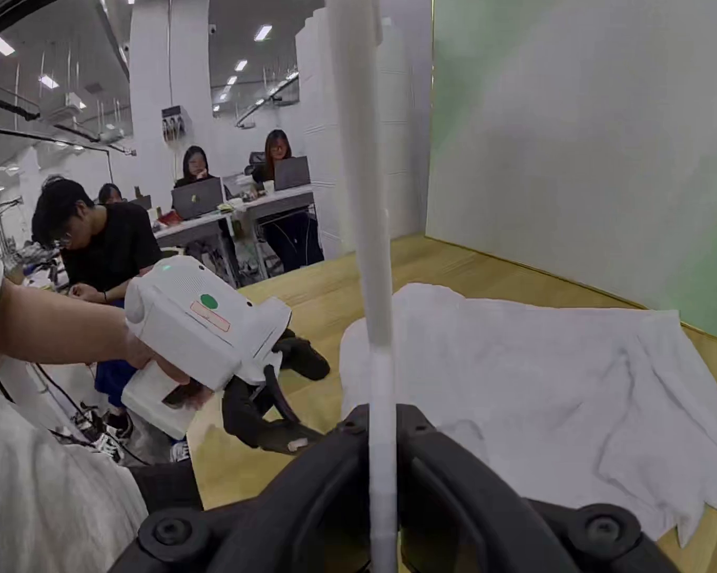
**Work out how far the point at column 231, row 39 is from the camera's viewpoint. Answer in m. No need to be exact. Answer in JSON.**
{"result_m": 2.9}

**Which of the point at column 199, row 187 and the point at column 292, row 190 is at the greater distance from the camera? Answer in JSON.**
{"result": "point at column 292, row 190"}

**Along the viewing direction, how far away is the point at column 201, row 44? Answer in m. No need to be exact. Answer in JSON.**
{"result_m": 2.5}

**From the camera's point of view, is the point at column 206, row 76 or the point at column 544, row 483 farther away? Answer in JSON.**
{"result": "point at column 206, row 76"}

